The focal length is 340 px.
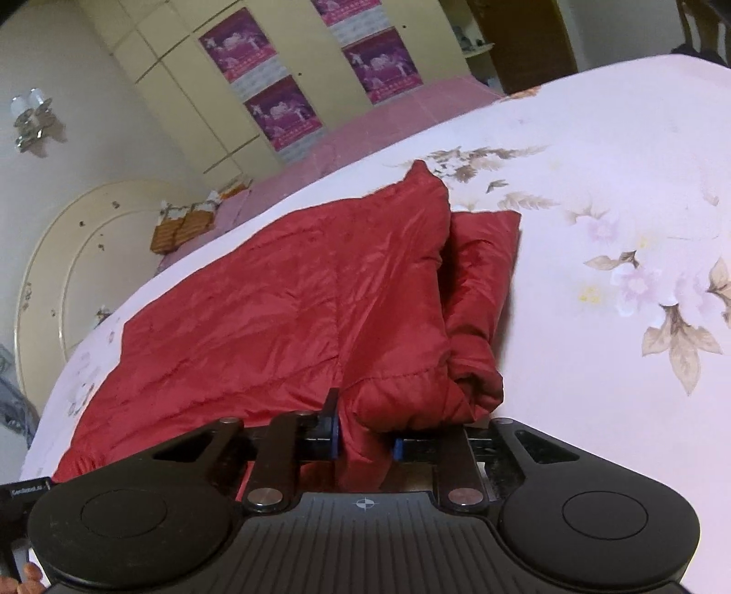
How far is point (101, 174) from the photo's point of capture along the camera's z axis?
4.180ft

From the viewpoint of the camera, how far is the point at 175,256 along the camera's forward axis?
152.3 cm

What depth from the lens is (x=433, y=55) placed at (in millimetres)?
1697

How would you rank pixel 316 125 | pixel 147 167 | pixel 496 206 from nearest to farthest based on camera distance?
1. pixel 496 206
2. pixel 147 167
3. pixel 316 125

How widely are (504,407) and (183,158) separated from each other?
254.2cm

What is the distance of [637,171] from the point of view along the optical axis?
0.210 meters

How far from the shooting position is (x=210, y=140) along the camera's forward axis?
199.1cm

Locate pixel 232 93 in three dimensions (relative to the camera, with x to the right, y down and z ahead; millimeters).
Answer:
(-893, -1470, 1790)

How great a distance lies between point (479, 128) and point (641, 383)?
0.378m

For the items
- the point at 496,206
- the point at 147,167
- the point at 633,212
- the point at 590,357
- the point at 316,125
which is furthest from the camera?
the point at 316,125

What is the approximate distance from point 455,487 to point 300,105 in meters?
2.372

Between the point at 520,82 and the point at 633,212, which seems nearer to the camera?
the point at 633,212

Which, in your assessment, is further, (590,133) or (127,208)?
(127,208)

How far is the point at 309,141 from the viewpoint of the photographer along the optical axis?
2.091m

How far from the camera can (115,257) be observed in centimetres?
127.8

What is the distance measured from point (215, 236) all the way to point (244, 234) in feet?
3.878

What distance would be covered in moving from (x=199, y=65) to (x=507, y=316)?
2.463 meters

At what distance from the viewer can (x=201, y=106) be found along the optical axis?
1.806 meters

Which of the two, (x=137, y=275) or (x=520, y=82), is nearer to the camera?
(x=137, y=275)

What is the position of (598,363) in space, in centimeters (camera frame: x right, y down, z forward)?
(12.1, 2.5, 14.8)

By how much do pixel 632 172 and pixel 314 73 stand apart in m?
2.176

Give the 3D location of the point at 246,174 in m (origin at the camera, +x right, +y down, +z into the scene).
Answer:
(-0.871, -1.014, 2.210)

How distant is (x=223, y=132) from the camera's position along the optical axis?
1968 millimetres
